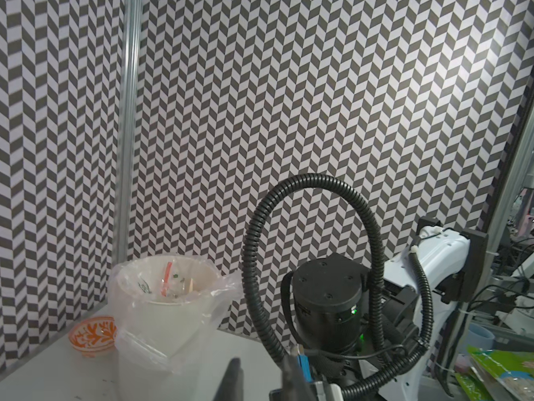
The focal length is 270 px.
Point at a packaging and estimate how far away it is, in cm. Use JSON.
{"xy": [167, 319], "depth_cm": 44.2}
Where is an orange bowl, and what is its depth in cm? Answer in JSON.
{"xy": [92, 334], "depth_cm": 60.5}
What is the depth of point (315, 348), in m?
0.234
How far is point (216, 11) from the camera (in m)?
0.677
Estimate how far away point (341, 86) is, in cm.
66.1
